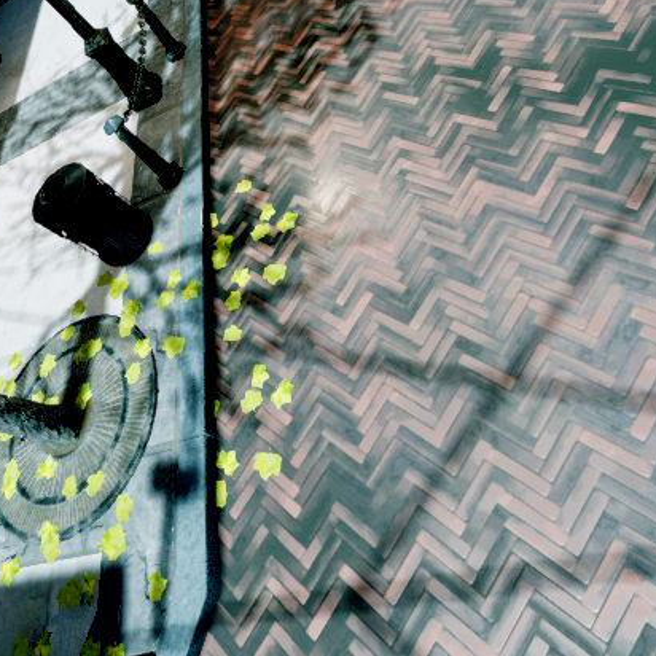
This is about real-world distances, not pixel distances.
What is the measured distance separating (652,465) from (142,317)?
148 inches

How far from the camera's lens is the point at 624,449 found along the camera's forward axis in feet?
9.27

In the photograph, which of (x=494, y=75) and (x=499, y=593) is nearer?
(x=499, y=593)

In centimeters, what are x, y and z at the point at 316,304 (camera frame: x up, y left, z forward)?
(20, 10, 392)

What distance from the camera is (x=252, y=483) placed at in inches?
143

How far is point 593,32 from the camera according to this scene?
12.3 feet

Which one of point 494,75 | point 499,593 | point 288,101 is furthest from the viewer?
point 288,101

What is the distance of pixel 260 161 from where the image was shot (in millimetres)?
4733

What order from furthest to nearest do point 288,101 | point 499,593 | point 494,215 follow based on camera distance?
point 288,101 → point 494,215 → point 499,593

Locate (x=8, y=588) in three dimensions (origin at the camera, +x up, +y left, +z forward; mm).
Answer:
(-1944, 2426, 3996)

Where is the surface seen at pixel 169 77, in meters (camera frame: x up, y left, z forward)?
(2.99, 1.88, 5.68)

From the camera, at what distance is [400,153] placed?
4.09m

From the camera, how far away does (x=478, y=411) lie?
3184 millimetres

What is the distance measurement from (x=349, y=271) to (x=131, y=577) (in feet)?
8.55

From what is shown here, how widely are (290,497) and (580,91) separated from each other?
3515mm

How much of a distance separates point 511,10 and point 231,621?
5.07 meters

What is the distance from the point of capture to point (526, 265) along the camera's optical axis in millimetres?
3361

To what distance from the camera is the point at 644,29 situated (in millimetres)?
3580

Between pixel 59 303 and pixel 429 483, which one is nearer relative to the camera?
pixel 429 483

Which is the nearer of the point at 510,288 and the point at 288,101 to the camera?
the point at 510,288

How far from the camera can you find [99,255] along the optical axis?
481cm

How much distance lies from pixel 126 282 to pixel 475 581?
361 centimetres

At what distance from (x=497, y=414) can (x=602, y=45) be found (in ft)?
9.39
